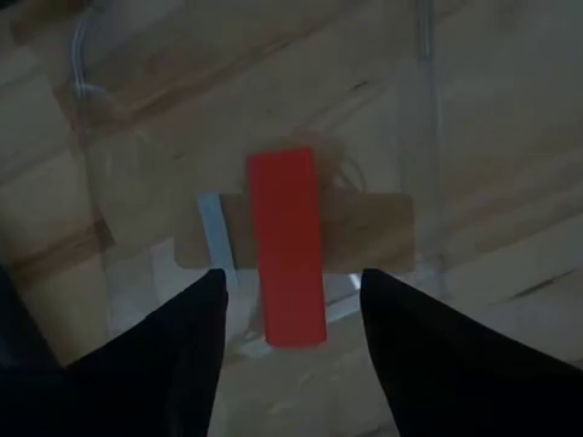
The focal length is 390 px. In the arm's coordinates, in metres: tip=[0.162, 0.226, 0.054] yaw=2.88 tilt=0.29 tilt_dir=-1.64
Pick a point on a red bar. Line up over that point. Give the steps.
Red bar: pixel (287, 261)
Spot straight below the gripper: (296, 263)
Offset right in the image ≈ -0.003 m
Offset up in the image ≈ 0.001 m
Image right, in the arm's axes = (cos(yaw), sin(yaw)) = (cos(2.88), sin(2.88)) = (-0.966, 0.259)
Image up, in the arm's axes = (-sin(yaw), cos(yaw)) = (-0.259, -0.966)
Move = offset right × image right + offset up × image up = -0.003 × (-0.966, 0.259) + 0.001 × (-0.259, -0.966) = (0.003, -0.002) m
New position = tip + move = (0.162, 0.226) + (0.003, -0.002) = (0.165, 0.224) m
Distance to move = √(0.003² + (-0.002)²) = 0.004 m
Lined up before moving (within 0.02 m)? 0.004 < 0.02, so yes
